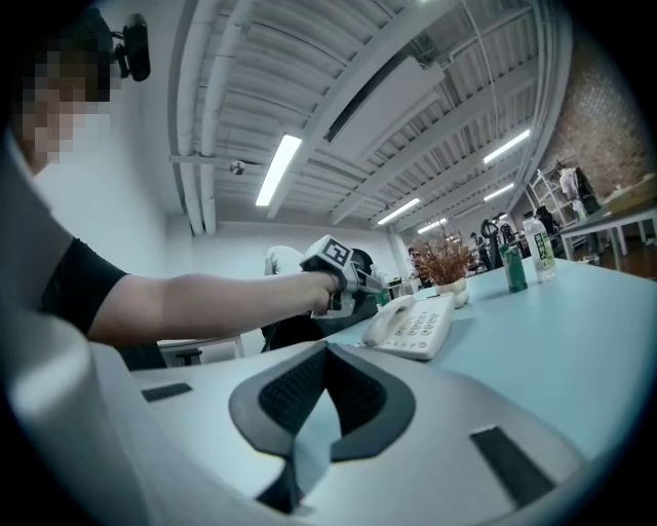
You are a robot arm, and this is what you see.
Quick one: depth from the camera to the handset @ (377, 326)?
0.30 meters
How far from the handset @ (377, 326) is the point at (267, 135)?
2.41 meters
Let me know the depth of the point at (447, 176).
2.82 meters
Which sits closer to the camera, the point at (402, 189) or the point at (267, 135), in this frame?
The point at (267, 135)
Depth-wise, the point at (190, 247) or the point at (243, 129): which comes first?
The point at (243, 129)
